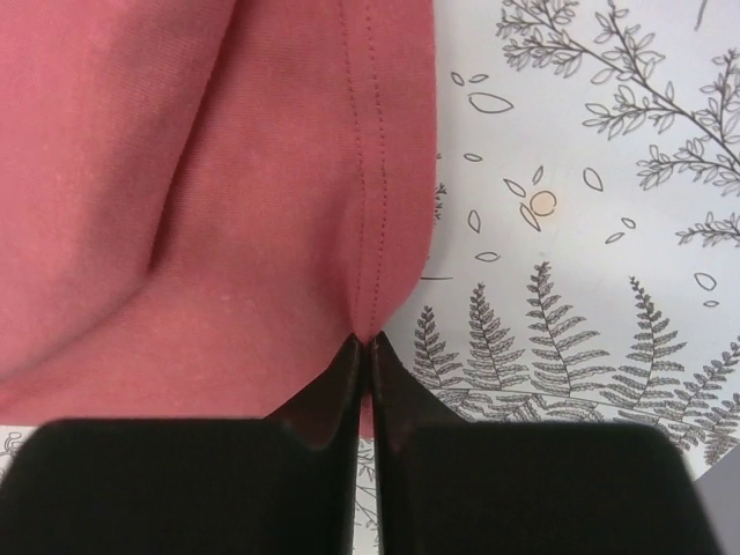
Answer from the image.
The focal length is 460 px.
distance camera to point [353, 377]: 10.4 cm.
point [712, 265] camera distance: 13.4 cm.
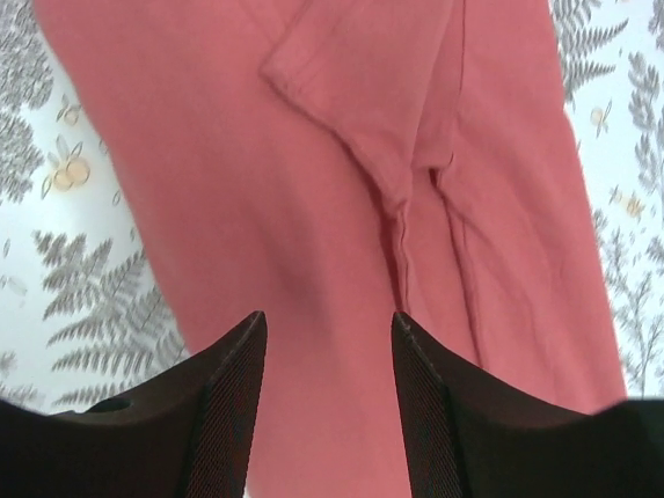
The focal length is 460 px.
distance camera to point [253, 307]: 22.7 cm.
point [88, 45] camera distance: 19.4 cm.
